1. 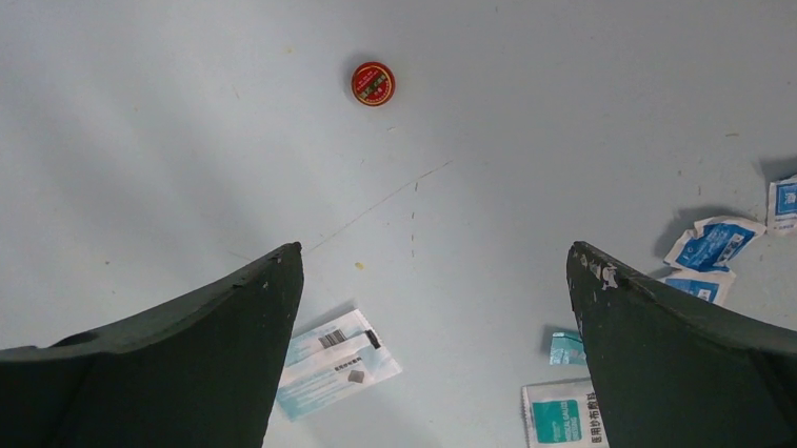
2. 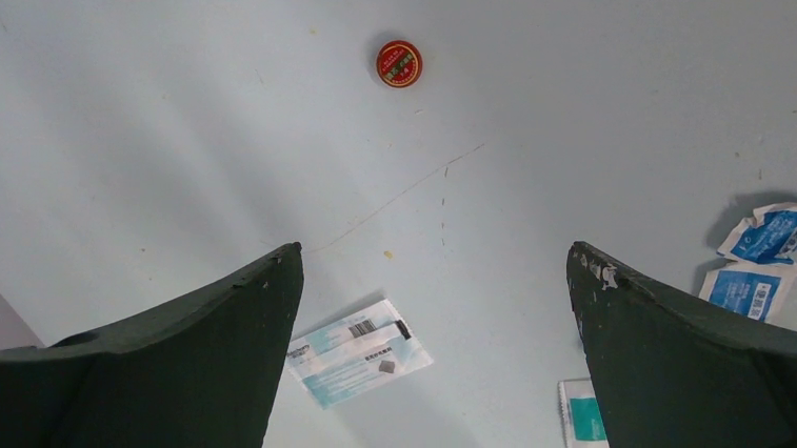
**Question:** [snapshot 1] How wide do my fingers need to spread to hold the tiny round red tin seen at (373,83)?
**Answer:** 27 mm.

